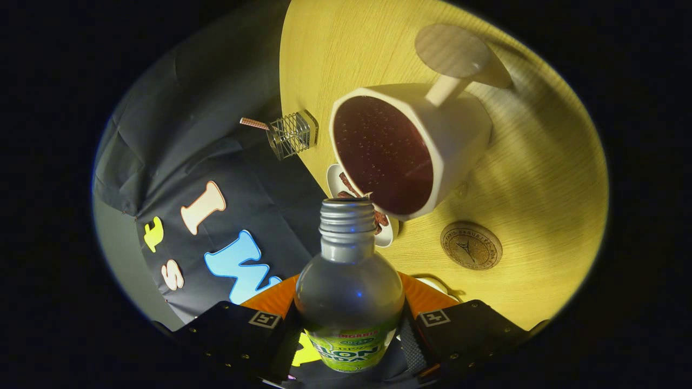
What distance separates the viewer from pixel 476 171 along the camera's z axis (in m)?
0.14

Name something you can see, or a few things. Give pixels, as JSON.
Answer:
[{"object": "yellow desk", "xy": [541, 178]}, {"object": "white cup", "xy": [416, 146]}]

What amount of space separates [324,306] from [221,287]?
0.72 metres

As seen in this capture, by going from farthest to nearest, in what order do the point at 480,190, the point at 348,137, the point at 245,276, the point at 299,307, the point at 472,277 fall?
the point at 245,276
the point at 472,277
the point at 480,190
the point at 348,137
the point at 299,307

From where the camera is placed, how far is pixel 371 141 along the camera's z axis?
124 millimetres

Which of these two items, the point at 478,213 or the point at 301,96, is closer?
the point at 478,213

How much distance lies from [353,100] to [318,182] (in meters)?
0.53

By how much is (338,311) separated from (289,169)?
67.5 centimetres

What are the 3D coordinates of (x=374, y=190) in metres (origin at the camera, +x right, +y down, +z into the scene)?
(0.017, -0.008, 0.123)

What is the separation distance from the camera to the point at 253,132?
715 mm

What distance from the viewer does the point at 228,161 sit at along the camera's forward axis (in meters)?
0.66

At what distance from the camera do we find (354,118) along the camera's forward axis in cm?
10.1

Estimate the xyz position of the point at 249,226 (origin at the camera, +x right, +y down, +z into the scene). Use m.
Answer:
(-0.377, 0.107, 0.580)

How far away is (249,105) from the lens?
0.56 metres

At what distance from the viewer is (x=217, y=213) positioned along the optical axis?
57.9cm

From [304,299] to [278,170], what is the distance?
2.203 ft

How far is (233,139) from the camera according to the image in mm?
676

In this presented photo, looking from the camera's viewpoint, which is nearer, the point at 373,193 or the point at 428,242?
the point at 373,193
